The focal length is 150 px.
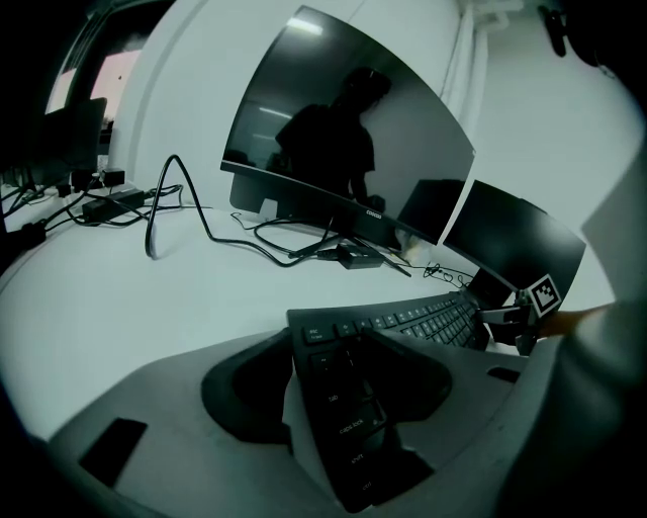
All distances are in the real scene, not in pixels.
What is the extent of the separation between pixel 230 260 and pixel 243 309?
0.09 m

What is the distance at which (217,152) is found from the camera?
0.883 ft

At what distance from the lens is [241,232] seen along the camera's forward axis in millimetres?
262

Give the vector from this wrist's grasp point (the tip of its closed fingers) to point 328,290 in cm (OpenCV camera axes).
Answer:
(-0.6, -0.8, 10.0)

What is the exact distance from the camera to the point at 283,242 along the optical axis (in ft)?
0.95

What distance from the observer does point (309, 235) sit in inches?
14.75

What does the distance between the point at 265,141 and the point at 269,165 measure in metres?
0.04

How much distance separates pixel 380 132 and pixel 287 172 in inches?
7.78

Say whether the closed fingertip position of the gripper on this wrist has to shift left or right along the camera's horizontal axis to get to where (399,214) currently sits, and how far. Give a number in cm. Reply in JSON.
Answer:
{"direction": "right", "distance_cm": 17.2}

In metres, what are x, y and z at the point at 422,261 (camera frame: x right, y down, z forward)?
(0.327, 0.009, 0.475)

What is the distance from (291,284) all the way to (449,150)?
51.0 cm

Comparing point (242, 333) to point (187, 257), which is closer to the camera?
point (242, 333)

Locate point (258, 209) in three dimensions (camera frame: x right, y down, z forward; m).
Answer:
(-0.162, -0.116, 0.333)

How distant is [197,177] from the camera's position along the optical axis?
0.28m

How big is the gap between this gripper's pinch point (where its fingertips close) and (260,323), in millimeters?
71

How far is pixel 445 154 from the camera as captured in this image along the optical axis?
297 millimetres

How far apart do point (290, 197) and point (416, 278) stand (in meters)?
0.40

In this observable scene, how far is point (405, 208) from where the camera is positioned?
13.60 inches

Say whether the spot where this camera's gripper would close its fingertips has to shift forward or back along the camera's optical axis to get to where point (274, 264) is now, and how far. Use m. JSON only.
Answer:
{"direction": "forward", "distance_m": 0.105}

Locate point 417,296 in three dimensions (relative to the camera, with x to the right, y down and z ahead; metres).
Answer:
(0.196, 0.083, 0.299)

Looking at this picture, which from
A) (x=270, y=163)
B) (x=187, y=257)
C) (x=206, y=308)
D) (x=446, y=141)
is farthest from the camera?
(x=446, y=141)

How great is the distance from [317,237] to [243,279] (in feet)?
0.81

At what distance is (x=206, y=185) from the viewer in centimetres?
29.3

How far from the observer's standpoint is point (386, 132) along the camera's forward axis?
23.9 centimetres

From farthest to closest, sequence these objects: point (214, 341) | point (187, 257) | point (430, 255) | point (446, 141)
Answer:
point (430, 255) > point (446, 141) > point (187, 257) > point (214, 341)

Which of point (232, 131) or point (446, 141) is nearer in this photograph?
point (232, 131)
